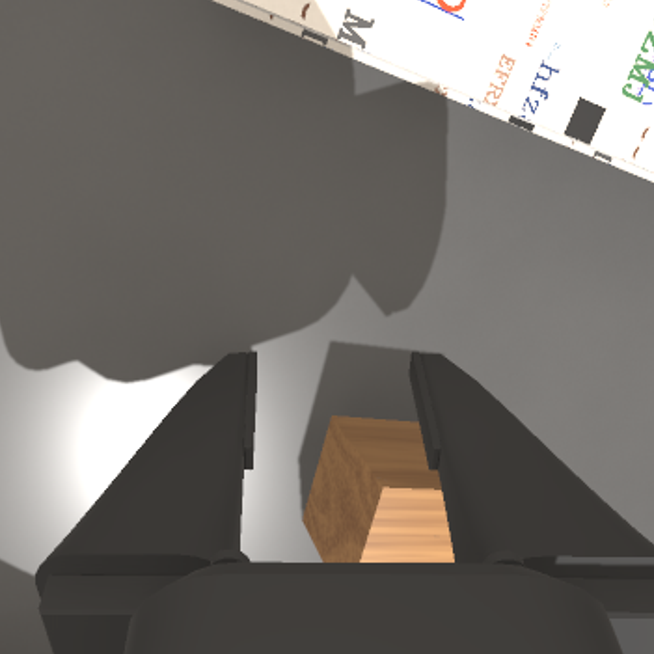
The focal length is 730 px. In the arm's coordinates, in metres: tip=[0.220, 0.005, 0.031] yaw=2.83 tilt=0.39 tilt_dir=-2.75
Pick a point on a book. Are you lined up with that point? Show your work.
Book: pixel (582, 4)
Going straight down, the gripper lands at: (320, 346)
Gap right in the picture ≈ 0.042 m
Gap up in the picture ≈ 0.070 m
Picture right, in the arm's axes = (cos(yaw), sin(yaw)) = (cos(2.83), sin(2.83)) = (-0.952, 0.307)
Picture up, in the arm's axes = (-sin(yaw), cos(yaw)) = (-0.307, -0.952)
Move = gap right * picture right + gap up * picture up = 0.042 * (-0.952, 0.307) + 0.070 * (-0.307, -0.952) = (-0.061, -0.054) m
New position = tip + move = (0.220, 0.005) + (-0.061, -0.054) = (0.159, -0.049) m
Length of the move = sqrt((-0.061)^2 + (-0.054)^2) = 0.081 m
Lined up (within 0.02 m)? 0.081 >= 0.02, so no
